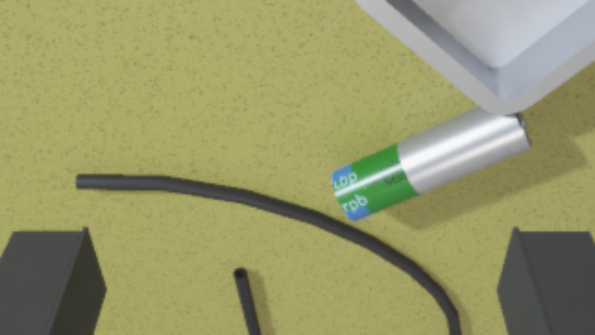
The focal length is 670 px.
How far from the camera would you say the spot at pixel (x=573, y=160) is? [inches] The depth is 10.1 in.
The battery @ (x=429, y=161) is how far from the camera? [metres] That's 0.233 m.
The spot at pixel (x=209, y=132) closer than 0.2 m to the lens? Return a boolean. false
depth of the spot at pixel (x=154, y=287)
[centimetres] The depth is 31.3 cm.
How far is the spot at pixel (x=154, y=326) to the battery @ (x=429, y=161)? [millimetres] Straight line: 174 mm.
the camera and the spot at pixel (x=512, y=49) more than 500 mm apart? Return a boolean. false
